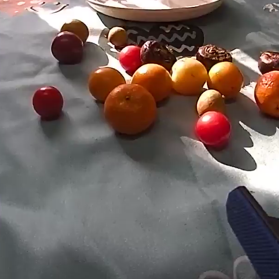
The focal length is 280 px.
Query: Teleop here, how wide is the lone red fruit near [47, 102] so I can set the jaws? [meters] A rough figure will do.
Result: 0.03
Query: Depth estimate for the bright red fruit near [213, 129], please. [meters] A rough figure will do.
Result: 0.22
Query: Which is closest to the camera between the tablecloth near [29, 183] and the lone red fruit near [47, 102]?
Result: tablecloth
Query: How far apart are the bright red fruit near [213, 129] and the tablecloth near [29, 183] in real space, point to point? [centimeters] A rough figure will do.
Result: 16
